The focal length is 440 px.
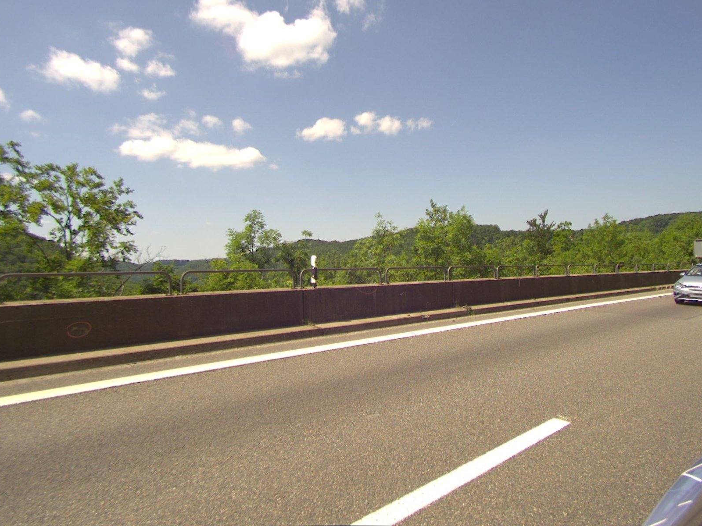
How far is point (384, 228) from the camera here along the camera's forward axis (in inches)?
816

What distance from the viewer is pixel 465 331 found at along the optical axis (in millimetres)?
8896

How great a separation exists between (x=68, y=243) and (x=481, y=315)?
12.1m

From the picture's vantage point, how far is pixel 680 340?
26.3ft

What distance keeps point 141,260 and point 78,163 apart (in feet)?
12.7

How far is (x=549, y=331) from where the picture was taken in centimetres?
906

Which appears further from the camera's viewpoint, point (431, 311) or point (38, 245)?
point (38, 245)

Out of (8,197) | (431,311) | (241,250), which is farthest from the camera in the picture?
(241,250)

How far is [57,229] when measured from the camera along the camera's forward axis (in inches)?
542

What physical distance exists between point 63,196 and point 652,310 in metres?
18.7

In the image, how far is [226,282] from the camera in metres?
15.2

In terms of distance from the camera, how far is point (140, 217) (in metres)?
17.5

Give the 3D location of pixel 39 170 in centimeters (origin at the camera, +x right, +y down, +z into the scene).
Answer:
(-1061, -302, 1468)

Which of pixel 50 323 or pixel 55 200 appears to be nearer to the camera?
pixel 50 323

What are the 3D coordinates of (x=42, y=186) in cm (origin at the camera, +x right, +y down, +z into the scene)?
(-965, -229, 1350)

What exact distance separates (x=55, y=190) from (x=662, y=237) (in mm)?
58187

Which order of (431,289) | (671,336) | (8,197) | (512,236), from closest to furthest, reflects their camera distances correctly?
(671,336), (431,289), (8,197), (512,236)

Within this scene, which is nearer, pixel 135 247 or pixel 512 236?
pixel 135 247

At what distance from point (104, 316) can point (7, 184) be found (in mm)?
10471

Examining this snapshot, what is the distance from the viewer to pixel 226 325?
7790 mm

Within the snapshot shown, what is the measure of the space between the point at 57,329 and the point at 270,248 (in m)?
11.5

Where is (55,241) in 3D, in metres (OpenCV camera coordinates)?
(-8.91, -0.63, 13.06)

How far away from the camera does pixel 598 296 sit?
651 inches
